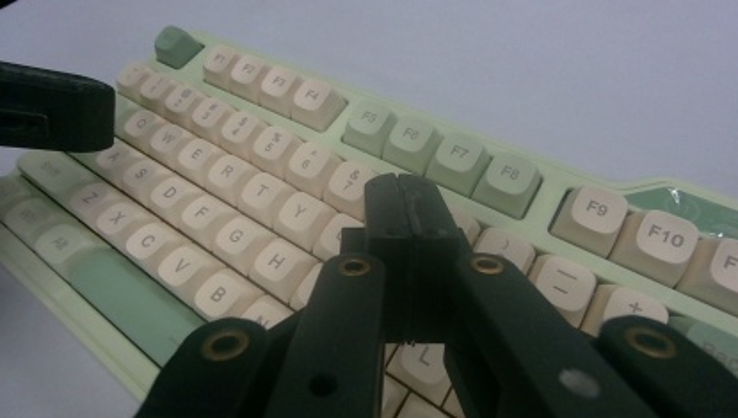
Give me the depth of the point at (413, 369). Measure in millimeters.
approx. 106 mm
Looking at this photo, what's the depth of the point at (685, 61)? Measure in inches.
approx. 8.0 in
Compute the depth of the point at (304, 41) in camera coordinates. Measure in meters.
approx. 0.249 m
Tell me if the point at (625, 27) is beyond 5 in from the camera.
yes
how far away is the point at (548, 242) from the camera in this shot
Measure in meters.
approx. 0.124 m
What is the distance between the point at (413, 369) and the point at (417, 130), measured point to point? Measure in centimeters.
approx. 8.2 cm
